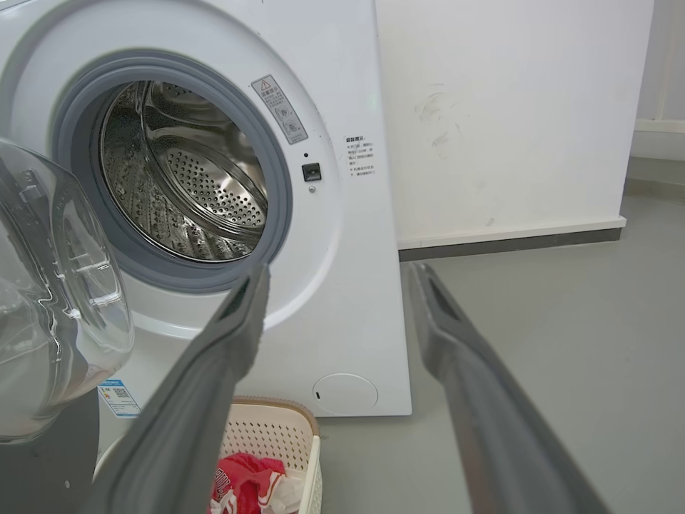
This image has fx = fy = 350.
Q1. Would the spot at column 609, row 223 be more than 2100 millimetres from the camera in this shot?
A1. no

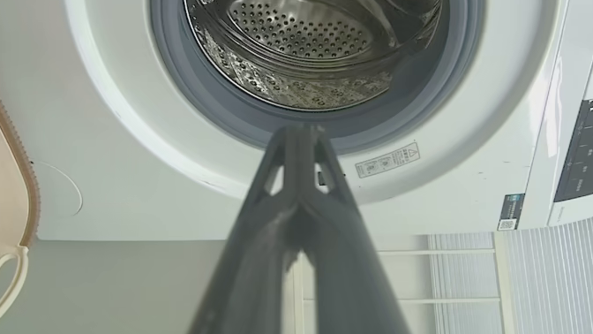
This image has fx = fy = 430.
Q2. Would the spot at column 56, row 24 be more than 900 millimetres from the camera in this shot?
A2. no

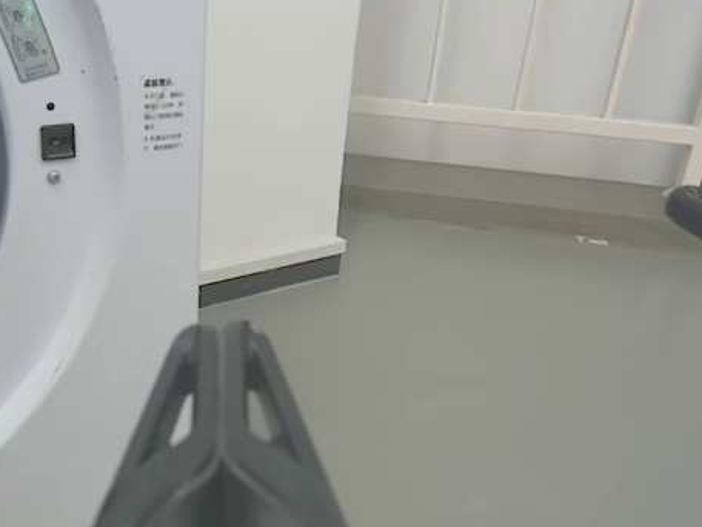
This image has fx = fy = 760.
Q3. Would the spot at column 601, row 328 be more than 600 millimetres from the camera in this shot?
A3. yes

